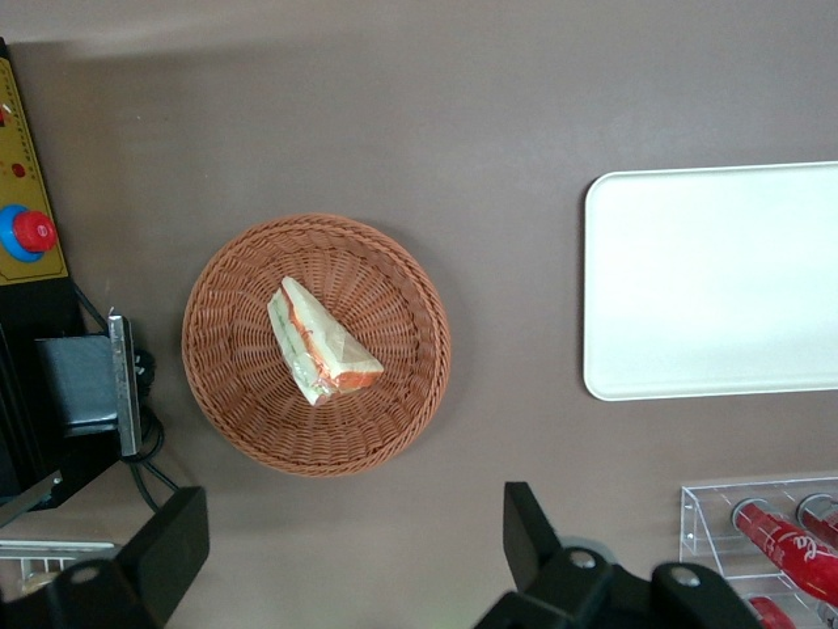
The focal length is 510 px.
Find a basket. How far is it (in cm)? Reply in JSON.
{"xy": [237, 395], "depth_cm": 59.2}
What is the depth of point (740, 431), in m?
0.626
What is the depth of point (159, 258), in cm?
58.9
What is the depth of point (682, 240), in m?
0.579
